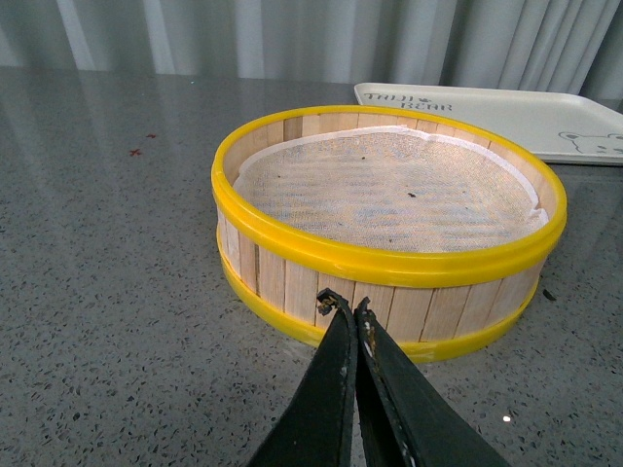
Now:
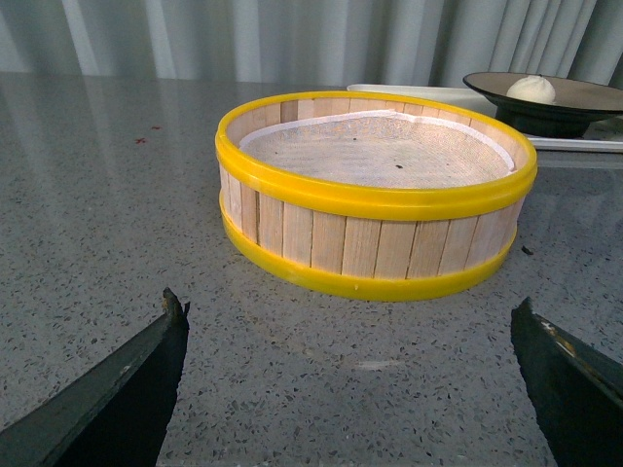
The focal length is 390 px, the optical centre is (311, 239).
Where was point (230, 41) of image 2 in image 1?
[231, 35]
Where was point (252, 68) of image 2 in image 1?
[255, 64]
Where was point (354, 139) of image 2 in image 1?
[363, 158]
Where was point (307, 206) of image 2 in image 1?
[311, 267]
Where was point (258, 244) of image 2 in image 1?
[258, 295]
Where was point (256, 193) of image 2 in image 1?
[255, 245]
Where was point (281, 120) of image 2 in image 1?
[284, 137]
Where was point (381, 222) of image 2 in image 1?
[394, 288]
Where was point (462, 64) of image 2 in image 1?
[476, 62]
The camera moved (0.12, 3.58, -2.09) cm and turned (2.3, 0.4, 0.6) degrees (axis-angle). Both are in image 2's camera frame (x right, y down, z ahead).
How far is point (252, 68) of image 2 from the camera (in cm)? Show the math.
In image 1: (255, 64)
Lens distortion: small
Without the rotation = (255, 64) rotated by (-2.3, -0.4, -0.6) degrees = (251, 83)
Parallax in y = 83 - 68 = 15 px
Pixels from centre = 83 - 239 = -156 px
Depth = (focal length · move down - pixels from centre · move ahead) / parallax = (390 · 3.58 - (-156) · (-2.09)) / 15 = (1396.2 - 326.04) / 15 = 1070.16 / 15 = 71.3 cm
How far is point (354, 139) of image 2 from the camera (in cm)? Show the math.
In image 1: (363, 158)
Lens distortion: small
Without the rotation = (363, 158) rotated by (-2.3, -0.4, -0.6) degrees = (359, 174)
Parallax in y = 174 - 139 = 35 px
Pixels from centre = 174 - 239 = -65 px
Depth = (focal length · move down - pixels from centre · move ahead) / parallax = (390 · 3.58 - (-65) · (-2.09)) / 35 = (1396.2 - 135.85) / 35 = 1260.35 / 35 = 36.0 cm
